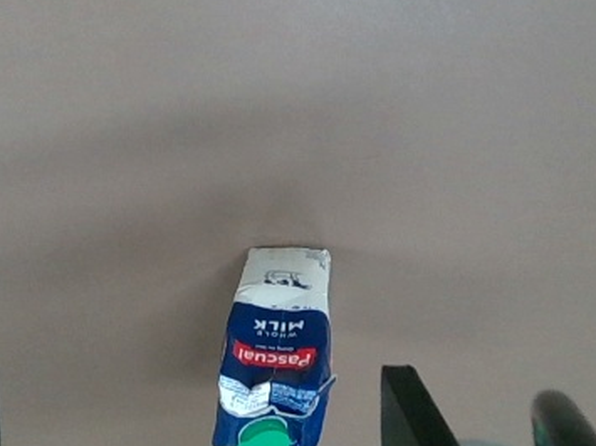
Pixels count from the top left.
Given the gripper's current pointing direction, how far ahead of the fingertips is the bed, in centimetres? not visible
